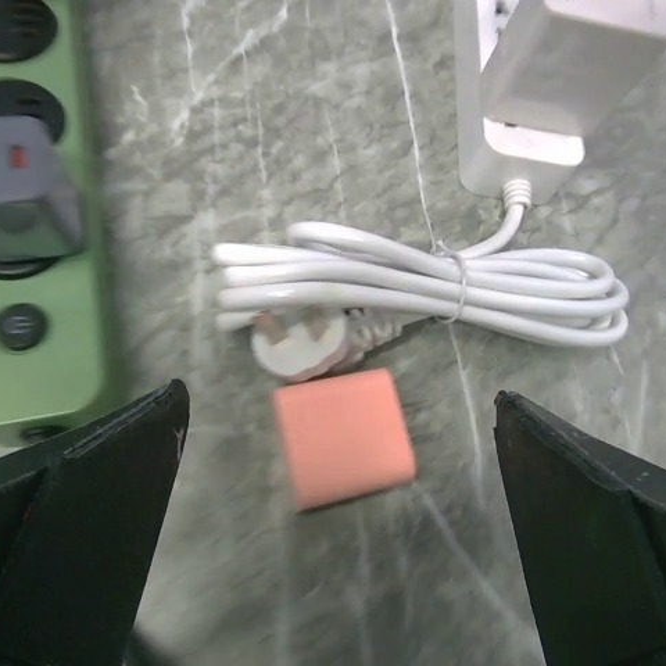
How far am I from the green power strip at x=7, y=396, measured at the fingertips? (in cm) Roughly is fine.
10 cm
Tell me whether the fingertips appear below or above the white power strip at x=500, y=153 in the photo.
Below
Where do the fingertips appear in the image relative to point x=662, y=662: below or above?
Above
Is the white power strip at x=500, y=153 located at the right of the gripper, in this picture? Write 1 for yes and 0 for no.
1
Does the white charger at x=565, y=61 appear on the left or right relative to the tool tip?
Right
